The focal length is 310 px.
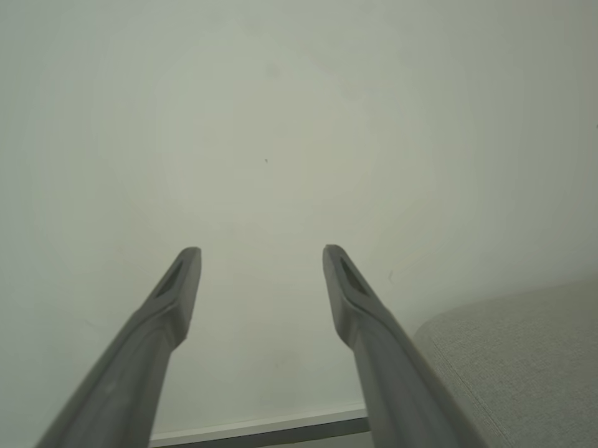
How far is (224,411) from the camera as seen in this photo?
0.623m

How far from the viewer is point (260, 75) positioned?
472mm

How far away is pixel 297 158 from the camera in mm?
506

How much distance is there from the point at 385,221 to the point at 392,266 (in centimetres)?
8.4

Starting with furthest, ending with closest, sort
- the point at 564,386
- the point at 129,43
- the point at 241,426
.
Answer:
the point at 241,426 > the point at 129,43 > the point at 564,386

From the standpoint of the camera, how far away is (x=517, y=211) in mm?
545

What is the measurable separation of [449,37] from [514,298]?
1.299 ft

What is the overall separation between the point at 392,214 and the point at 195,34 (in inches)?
16.77

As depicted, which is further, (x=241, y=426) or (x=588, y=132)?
(x=241, y=426)

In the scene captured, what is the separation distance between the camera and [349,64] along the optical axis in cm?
47.6

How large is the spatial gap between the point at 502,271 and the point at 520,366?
0.277 m

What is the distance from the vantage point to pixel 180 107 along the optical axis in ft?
1.563

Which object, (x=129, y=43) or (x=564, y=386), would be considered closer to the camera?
(x=564, y=386)

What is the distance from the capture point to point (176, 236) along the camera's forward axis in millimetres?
526

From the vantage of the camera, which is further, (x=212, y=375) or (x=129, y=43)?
(x=212, y=375)

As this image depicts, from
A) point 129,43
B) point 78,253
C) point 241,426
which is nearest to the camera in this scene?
point 129,43

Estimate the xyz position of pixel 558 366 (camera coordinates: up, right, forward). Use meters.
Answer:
(-0.142, 0.256, 0.316)

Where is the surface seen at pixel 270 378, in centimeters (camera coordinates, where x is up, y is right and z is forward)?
(-30.7, -5.8, 60.7)

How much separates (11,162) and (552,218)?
93.8 centimetres

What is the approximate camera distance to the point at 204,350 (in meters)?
0.583

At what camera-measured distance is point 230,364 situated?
594mm

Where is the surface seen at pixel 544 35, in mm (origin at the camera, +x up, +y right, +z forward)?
(285, 370, 476)

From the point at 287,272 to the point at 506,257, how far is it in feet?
1.264
